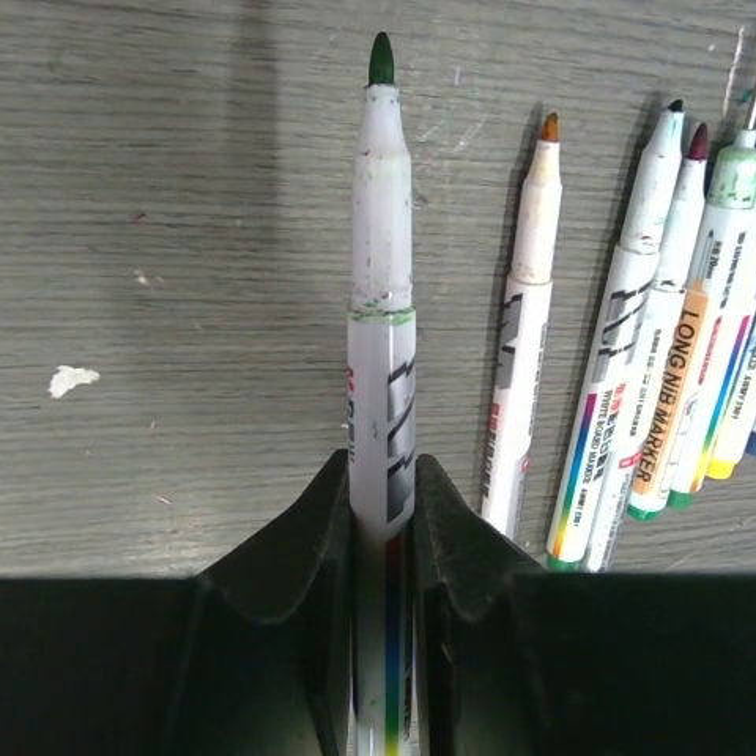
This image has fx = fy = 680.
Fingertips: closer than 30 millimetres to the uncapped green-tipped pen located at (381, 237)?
No
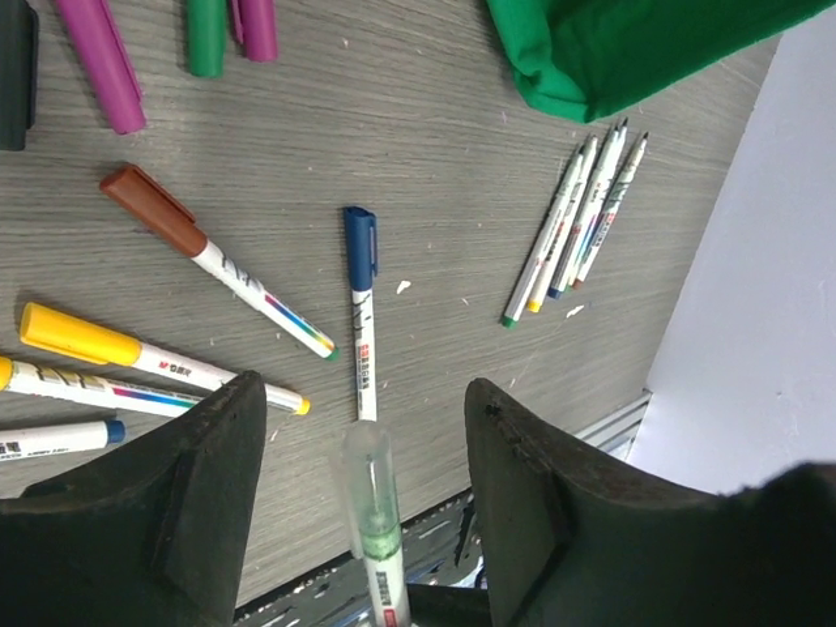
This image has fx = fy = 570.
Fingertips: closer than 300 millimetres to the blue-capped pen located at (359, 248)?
Yes
